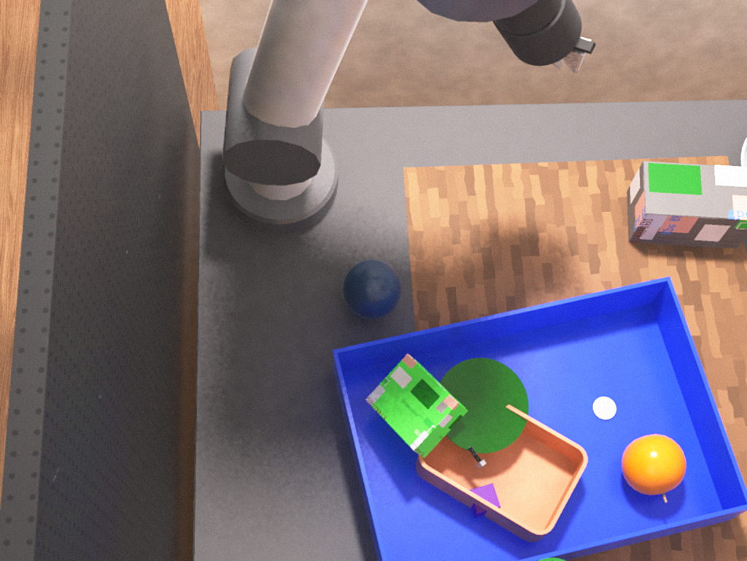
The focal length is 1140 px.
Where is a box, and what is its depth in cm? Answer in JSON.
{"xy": [688, 204], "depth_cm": 127.7}
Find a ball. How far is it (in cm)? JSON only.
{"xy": [372, 288], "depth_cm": 124.4}
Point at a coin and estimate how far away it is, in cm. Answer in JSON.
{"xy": [604, 407], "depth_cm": 126.3}
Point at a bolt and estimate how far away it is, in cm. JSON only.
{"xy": [477, 458], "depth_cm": 118.9}
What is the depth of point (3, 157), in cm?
206.2
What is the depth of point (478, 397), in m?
1.209
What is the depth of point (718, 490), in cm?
122.6
